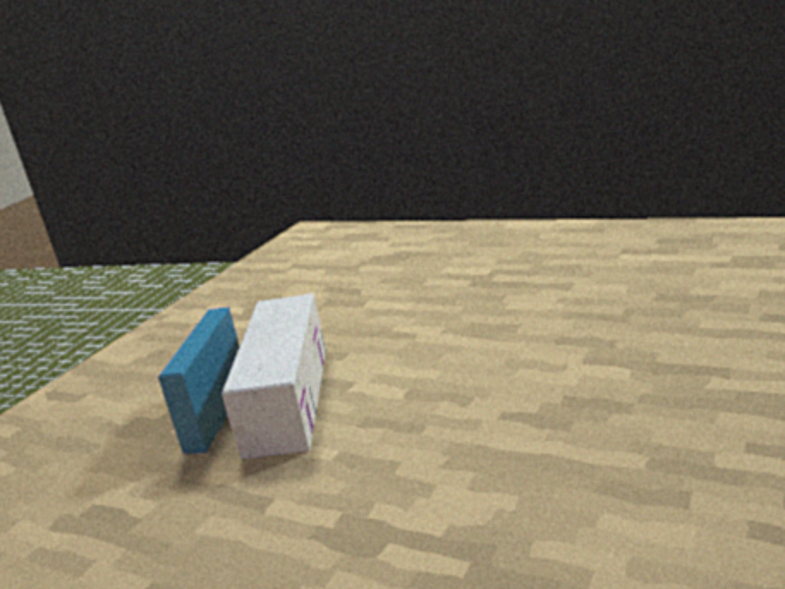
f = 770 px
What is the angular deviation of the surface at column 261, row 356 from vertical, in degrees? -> 90°
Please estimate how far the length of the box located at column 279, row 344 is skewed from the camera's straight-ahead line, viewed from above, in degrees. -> 3°
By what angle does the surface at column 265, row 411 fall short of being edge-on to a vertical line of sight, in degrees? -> 0°
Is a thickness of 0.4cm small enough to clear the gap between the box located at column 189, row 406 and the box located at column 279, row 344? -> yep
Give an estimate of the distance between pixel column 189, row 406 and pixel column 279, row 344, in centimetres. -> 4.4cm
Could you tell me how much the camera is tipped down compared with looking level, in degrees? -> 22°
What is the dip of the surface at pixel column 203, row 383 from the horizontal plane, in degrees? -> 90°
